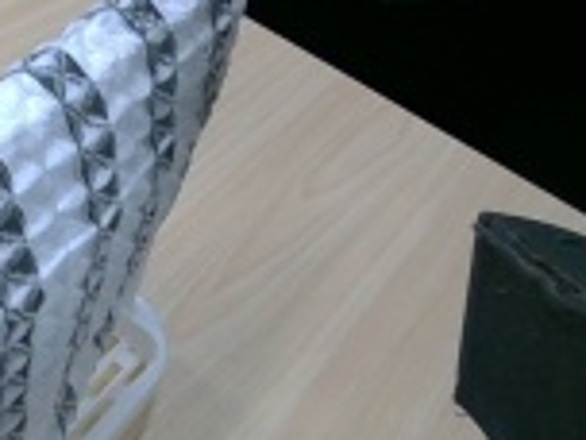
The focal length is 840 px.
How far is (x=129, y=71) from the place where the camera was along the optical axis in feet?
0.628

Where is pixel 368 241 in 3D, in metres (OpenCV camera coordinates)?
(0.039, 0.011, 0.476)

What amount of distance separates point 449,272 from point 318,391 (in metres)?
0.125

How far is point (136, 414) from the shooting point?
0.349m

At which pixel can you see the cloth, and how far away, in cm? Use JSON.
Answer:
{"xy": [79, 206], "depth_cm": 17.8}

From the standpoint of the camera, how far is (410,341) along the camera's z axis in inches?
17.15

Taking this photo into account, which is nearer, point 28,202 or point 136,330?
point 28,202

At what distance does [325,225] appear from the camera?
474 millimetres

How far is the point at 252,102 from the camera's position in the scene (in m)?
0.530

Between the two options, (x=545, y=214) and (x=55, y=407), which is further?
(x=545, y=214)

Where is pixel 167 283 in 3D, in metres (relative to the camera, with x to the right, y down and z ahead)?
(-0.061, 0.031, 0.405)

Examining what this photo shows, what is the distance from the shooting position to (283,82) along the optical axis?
0.554 m

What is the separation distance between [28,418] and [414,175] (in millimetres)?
370

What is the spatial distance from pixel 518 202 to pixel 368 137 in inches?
3.86

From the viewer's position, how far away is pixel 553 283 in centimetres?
8.7

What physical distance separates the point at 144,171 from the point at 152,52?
1.17 inches

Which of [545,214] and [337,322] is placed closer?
[337,322]

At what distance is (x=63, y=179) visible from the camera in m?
0.173
